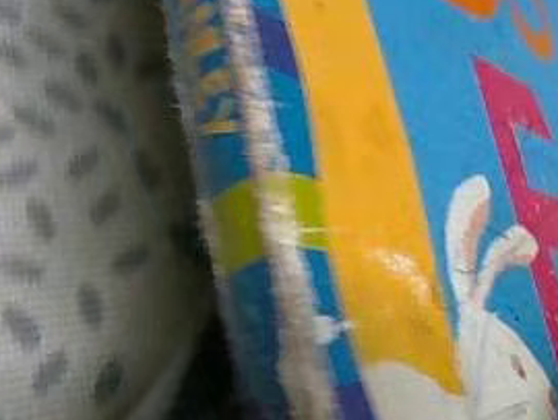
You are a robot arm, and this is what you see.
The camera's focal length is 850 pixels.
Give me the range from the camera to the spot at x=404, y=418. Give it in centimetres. The depth at the spot at x=404, y=418 is 6.9 cm.
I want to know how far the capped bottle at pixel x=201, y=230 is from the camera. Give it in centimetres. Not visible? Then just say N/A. N/A
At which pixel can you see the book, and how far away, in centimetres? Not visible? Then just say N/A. x=480, y=172, 9.5 cm
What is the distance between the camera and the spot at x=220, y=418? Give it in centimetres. The distance from the camera to the spot at x=220, y=418 comes out to 7.4 cm.
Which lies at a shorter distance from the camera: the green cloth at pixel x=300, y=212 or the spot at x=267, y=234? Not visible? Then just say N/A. N/A
